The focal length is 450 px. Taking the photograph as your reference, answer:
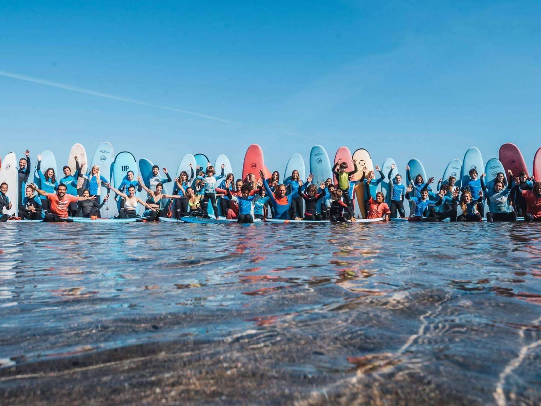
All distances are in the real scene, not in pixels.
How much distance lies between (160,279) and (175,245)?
7.74ft

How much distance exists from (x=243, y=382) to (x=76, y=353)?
1.89 feet

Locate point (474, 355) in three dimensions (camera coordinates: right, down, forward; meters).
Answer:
(0.62, 0.47, 1.35)

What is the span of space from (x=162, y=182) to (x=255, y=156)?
3.52 m

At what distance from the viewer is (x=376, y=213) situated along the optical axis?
41.4 ft

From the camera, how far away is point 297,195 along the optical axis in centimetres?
1287

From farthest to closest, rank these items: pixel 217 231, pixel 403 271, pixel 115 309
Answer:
pixel 217 231, pixel 403 271, pixel 115 309

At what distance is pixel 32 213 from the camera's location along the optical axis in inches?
501

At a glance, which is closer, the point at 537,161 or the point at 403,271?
the point at 403,271

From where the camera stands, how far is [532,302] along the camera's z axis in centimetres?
202

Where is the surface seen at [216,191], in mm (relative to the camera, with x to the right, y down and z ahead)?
(-1525, -326, 12795)

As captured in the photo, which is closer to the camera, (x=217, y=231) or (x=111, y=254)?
(x=111, y=254)

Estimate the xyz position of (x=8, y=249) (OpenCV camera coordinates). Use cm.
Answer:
(-268, 48, 467)

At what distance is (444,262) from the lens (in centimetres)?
343

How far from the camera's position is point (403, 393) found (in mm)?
1111

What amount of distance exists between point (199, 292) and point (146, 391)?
3.92 feet

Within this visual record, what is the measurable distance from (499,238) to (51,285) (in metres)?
5.28

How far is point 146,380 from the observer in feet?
3.97

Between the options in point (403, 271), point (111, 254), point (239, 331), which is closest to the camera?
point (239, 331)

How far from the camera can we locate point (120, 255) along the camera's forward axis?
4.11 m

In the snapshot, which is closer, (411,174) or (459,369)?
(459,369)

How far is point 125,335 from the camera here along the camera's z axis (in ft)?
5.24

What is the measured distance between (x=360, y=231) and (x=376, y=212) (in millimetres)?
5415
